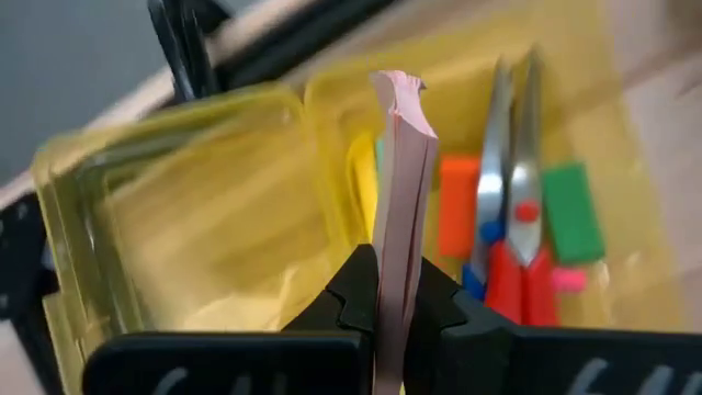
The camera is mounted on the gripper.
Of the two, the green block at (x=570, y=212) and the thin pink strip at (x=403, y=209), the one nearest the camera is the thin pink strip.
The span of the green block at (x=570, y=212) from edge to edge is 0.02 metres.
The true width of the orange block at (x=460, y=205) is 0.02 metres.
